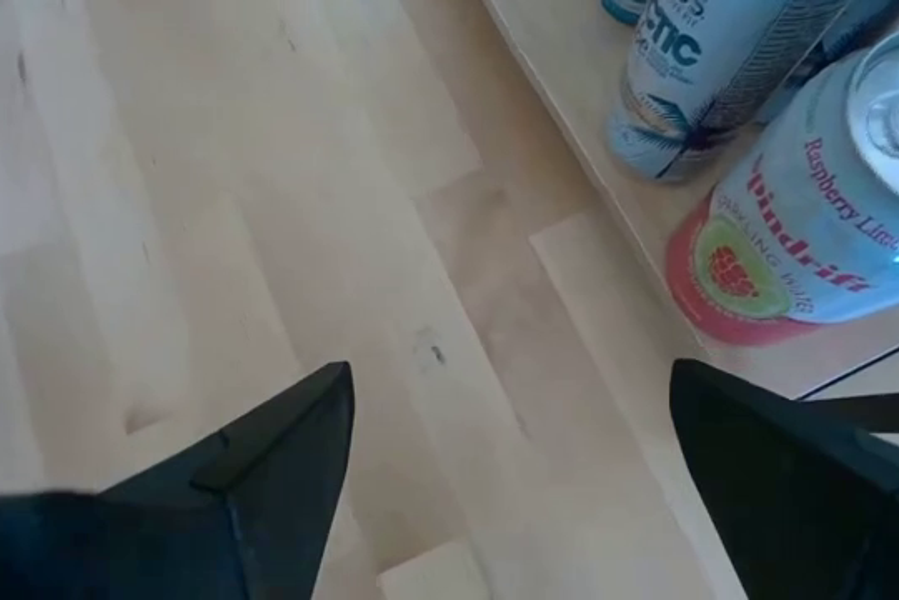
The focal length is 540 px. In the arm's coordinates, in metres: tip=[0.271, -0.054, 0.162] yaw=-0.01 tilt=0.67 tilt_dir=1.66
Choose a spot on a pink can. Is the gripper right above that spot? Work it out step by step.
Pink can: pixel (829, 219)
Going straight down, the gripper lands at: (504, 440)
Error right in the picture ≈ 0.081 m
Error up in the picture ≈ 0.045 m
Picture right, in the arm's axes = (cos(yaw), sin(yaw)) = (cos(-0.01), sin(-0.01)) = (1.000, -0.010)
Picture up, in the arm's axes = (-sin(yaw), cos(yaw)) = (0.010, 1.000)
Move = error right × picture right + error up × picture up = 0.081 × (1.000, -0.010) + 0.045 × (0.010, 1.000) = (0.081, 0.044) m
Goal = tip + move = (0.271, -0.054) + (0.081, 0.044) = (0.352, -0.010) m
Distance to move = √(0.081² + 0.044²) = 0.092 m
Lined up (within 0.02 m)? 0.092 ≥ 0.02, so no
